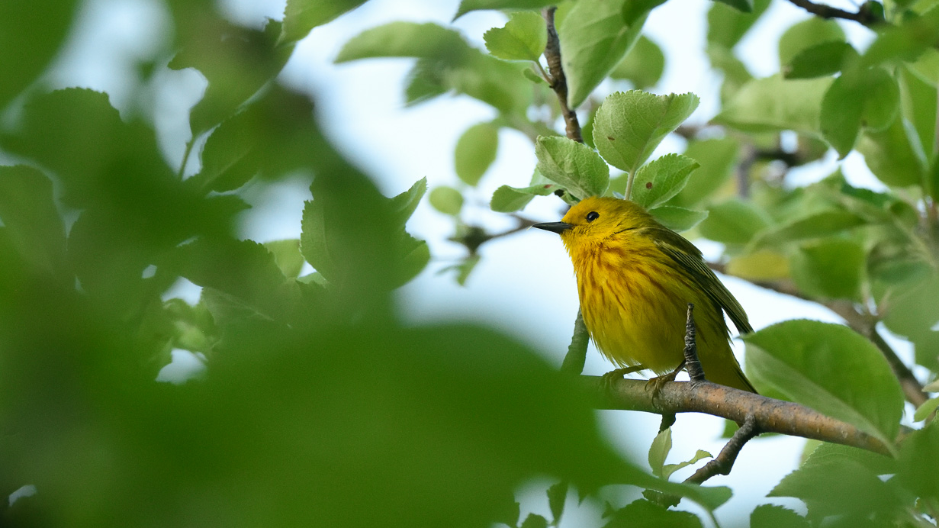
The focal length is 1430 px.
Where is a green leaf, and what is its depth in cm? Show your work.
Position in the image: (827, 373)
Endpoints: (747, 336), (902, 409)
Span in the image = sqrt((902 - 747)^2 + (409 - 336)^2) = 171 px
Real span ≈ 6.5 cm
Distance from the camera = focal length * real span / span in the image = 1430 * 6.5 / 171 = 54.4 cm
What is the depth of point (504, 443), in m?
0.377
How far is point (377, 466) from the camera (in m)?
0.377
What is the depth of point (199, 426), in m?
0.380
